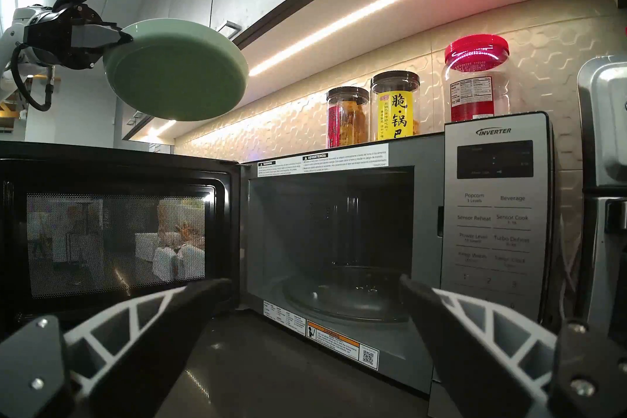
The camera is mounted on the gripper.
depth at the mint-green round plate at (179, 70) ... 31.6 centimeters
depth at the microwave at (315, 236) ... 71.3 centimeters
the mint-green round plate at (179, 70) width estimate ... 16.7 centimeters
